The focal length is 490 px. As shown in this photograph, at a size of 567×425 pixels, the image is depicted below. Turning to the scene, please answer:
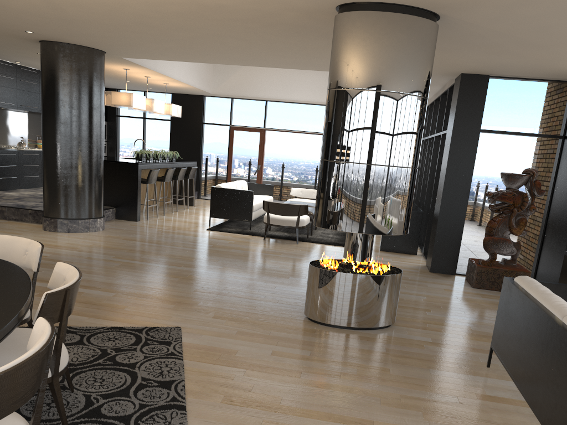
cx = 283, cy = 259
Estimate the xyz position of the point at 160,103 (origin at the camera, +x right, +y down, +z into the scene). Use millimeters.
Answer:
(-2535, -3229, 10104)

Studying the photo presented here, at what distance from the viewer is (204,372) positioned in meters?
3.38

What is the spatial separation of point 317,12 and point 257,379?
3.17 m

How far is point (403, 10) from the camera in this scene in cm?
387

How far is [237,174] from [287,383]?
10373 mm

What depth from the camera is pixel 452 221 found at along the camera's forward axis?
6.88 m

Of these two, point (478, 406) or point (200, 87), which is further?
point (200, 87)

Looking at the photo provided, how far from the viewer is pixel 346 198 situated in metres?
4.19

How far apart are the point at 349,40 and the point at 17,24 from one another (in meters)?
4.37

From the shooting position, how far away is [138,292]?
16.3 ft

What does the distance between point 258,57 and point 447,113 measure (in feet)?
10.5

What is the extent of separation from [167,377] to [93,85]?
5.64 m

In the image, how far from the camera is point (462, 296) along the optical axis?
5.94 meters

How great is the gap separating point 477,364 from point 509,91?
4.29m

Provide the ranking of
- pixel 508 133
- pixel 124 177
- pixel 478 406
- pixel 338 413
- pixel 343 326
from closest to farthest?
pixel 338 413 < pixel 478 406 < pixel 343 326 < pixel 508 133 < pixel 124 177

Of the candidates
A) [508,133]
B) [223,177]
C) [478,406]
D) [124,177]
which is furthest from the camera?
[223,177]

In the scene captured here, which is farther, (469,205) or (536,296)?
(469,205)

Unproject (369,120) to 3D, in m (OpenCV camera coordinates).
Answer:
(0.71, -1.15, 4.03)

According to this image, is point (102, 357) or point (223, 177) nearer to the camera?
point (102, 357)

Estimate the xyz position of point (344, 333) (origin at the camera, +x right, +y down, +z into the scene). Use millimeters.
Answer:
(543, 663, 4338)

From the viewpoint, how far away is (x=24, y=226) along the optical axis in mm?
7692

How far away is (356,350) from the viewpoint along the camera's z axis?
400 cm

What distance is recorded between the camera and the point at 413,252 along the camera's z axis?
8.27 meters
